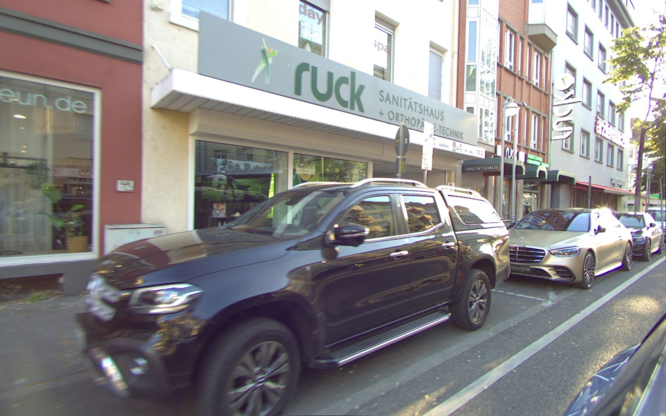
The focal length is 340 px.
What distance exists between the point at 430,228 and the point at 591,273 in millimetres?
4863

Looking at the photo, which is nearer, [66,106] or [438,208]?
[438,208]

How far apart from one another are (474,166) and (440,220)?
27.9 ft

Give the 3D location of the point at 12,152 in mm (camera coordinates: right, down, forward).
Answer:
(-4877, -762, 5315)

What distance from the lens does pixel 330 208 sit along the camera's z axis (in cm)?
298

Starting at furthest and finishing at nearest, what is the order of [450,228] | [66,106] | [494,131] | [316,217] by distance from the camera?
[494,131] → [66,106] → [450,228] → [316,217]

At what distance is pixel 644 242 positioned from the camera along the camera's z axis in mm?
9959

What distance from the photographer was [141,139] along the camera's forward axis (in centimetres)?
559

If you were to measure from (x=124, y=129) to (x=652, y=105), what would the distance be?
20.1 metres

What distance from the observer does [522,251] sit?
6735 millimetres

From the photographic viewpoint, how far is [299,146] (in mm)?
7334

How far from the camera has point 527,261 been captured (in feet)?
22.1

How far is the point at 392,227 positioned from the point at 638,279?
23.0ft

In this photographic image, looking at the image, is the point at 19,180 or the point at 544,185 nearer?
the point at 19,180

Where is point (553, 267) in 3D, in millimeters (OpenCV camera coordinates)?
(4167, 1139, 6388)

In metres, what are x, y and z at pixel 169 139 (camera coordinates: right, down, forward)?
(-2.73, -1.05, 5.89)

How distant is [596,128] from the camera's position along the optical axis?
22.7m

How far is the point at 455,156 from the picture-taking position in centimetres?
1082

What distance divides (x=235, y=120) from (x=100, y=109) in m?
2.02

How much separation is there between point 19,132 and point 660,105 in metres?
21.1

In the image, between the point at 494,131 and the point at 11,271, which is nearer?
the point at 11,271

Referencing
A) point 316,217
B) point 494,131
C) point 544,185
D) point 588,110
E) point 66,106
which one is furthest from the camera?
point 588,110

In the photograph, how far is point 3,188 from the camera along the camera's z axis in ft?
17.3
